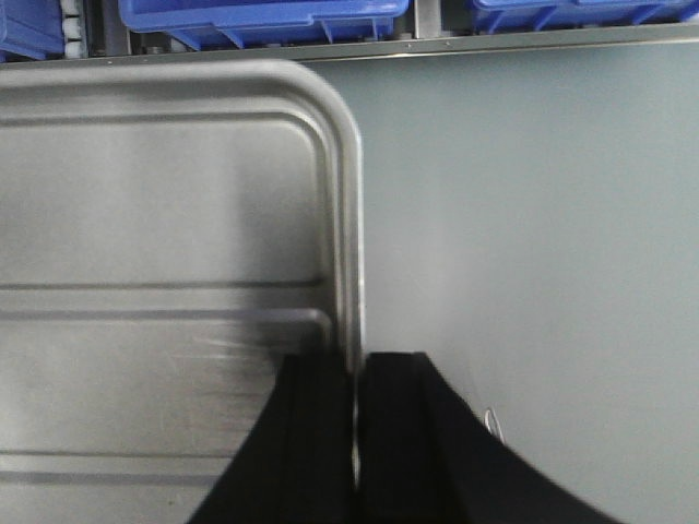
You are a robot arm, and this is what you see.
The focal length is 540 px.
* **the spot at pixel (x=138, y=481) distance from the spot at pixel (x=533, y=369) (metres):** 0.95
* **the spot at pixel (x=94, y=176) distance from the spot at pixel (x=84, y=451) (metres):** 0.07
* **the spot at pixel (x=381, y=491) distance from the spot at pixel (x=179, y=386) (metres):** 0.08
